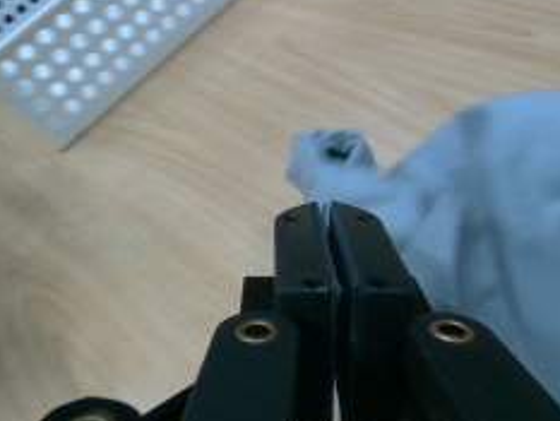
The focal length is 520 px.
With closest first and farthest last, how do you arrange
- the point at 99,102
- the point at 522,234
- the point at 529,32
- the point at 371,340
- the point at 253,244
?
the point at 371,340
the point at 522,234
the point at 253,244
the point at 529,32
the point at 99,102

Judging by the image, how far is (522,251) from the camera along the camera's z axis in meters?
0.17

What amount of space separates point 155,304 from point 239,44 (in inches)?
7.75

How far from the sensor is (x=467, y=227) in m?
0.17

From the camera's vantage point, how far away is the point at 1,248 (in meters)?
0.32

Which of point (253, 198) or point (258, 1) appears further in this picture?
point (258, 1)

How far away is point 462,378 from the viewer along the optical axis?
2.44 inches

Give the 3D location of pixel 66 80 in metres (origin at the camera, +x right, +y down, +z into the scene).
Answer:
(-0.139, -0.084, 0.338)

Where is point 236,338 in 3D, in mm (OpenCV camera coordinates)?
(-6, 17, 70)

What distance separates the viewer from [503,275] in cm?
16.7

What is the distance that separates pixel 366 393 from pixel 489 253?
10.6 cm

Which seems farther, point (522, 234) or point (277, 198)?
point (277, 198)

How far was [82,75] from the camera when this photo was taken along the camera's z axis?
345 mm

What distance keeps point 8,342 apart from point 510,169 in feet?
0.85

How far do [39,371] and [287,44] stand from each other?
245 millimetres

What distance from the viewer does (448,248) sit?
0.16 m

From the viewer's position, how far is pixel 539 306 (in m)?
0.16

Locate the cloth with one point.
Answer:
[340, 174]
